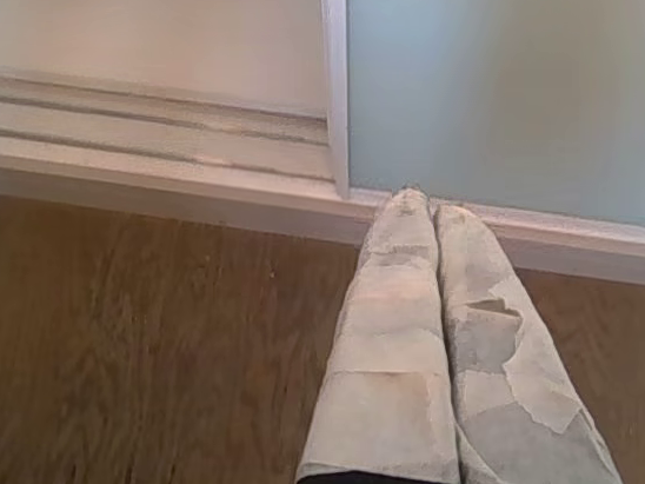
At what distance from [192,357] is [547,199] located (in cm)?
36.9

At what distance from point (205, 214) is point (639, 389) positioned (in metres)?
0.467

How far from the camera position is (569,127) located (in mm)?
586

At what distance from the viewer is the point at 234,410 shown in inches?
28.28

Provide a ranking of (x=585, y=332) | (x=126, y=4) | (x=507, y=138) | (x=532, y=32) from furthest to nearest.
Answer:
(x=126, y=4) → (x=585, y=332) → (x=507, y=138) → (x=532, y=32)

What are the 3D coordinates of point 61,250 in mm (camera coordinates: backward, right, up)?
(-800, -269, -9)

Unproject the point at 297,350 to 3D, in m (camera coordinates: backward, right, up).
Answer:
(-0.743, -0.024, -0.106)

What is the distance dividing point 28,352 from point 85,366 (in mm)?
59

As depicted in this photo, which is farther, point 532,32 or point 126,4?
point 126,4

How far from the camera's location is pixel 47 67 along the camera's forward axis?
81.8 centimetres

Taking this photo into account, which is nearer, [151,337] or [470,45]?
[470,45]

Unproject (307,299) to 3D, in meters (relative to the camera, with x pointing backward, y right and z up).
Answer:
(-0.767, -0.014, -0.058)

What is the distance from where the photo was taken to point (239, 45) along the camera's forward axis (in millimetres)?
822

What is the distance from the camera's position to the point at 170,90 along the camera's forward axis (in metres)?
0.799

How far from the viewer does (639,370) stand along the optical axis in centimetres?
72.3

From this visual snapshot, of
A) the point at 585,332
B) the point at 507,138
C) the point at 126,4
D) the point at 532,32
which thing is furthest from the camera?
the point at 126,4

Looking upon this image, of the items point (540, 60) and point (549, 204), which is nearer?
point (540, 60)

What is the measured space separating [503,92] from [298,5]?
0.354 metres

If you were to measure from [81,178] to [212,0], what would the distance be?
24.5 cm

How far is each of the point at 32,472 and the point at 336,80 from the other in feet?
1.470

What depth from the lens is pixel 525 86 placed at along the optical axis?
1.821ft

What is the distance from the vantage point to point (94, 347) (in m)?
0.751

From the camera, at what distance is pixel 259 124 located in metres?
0.781
